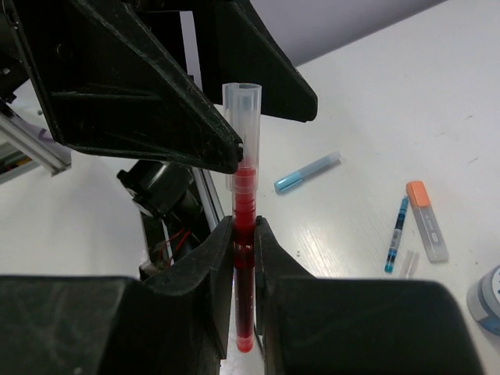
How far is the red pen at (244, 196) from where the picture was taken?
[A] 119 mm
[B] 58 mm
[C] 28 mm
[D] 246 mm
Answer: [A]
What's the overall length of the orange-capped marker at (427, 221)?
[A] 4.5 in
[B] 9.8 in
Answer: [A]
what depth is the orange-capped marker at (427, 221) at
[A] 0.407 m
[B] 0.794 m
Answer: [A]
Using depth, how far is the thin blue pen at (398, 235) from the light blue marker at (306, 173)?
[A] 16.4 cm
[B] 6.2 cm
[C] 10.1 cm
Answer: [A]
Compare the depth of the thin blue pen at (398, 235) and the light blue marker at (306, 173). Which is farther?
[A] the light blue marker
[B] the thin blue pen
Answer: [A]
